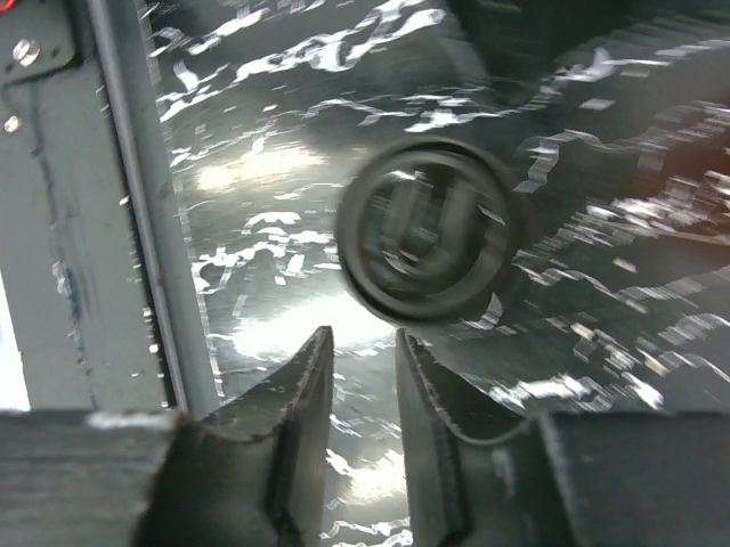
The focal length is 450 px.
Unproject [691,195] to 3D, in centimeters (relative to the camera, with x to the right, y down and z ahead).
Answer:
(19.8, -5.1, 27.2)

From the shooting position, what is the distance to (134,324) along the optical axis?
0.34m

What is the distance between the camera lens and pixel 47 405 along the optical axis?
35.1 centimetres

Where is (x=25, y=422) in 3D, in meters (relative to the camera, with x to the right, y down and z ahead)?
(-0.027, 0.011, 0.034)

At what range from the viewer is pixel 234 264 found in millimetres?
324

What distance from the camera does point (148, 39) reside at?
32.6 cm

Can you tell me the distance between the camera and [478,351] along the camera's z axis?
0.30 meters

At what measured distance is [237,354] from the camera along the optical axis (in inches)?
12.87

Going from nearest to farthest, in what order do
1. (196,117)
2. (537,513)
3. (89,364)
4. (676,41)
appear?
(537,513)
(676,41)
(196,117)
(89,364)

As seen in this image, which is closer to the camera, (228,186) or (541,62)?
(541,62)

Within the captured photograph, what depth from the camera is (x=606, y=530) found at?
0.03 metres

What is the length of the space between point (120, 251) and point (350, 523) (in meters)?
0.27

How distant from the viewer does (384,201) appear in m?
0.20

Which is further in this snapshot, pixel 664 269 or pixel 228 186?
pixel 228 186

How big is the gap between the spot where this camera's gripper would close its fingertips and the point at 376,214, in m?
0.07

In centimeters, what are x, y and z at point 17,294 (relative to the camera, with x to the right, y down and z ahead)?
(-27.8, 1.3, 34.9)

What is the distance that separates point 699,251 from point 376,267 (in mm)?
214

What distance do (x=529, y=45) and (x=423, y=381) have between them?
0.883ft

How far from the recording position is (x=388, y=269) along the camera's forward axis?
198 mm

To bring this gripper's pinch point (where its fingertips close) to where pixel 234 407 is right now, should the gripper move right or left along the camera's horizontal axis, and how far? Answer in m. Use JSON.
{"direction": "left", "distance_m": 0.023}

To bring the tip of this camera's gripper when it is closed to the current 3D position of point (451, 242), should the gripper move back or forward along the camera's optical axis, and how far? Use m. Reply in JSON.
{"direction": "forward", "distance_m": 0.043}

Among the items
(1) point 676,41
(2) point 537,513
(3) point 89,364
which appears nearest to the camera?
(2) point 537,513

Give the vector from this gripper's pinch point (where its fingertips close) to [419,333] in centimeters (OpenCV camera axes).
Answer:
(3.5, 1.8, 15.5)

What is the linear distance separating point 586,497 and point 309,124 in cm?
30.9

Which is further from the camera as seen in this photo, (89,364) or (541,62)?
(89,364)

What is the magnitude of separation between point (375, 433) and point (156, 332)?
0.18 m

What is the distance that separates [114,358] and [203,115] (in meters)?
0.20
